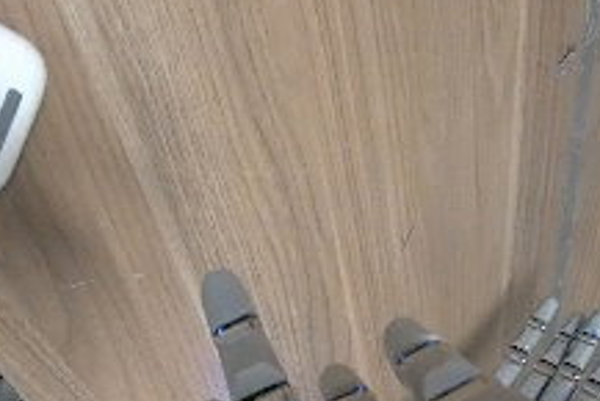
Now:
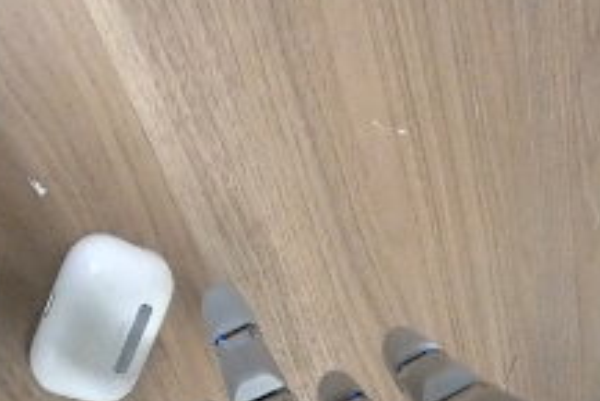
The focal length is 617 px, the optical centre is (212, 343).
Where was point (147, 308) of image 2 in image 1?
[16, 94]
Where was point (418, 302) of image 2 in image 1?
[314, 151]
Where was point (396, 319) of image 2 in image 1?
[290, 166]
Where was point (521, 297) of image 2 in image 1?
[419, 164]
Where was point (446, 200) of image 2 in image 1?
[344, 45]
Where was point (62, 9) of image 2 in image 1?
out of view
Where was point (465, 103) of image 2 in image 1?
out of view
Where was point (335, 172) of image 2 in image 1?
out of view
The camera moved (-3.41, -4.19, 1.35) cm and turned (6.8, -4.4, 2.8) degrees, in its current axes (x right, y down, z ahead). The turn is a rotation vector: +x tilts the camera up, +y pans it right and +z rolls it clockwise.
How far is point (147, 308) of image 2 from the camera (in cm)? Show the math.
In image 1: (16, 94)
Lens distortion: small, but non-square pixels can throw off triangulation
Estimated depth: about 22.9 cm
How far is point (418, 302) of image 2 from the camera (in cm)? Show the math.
In image 1: (314, 151)
Lens distortion: small, but non-square pixels can throw off triangulation
Estimated depth: about 35.1 cm
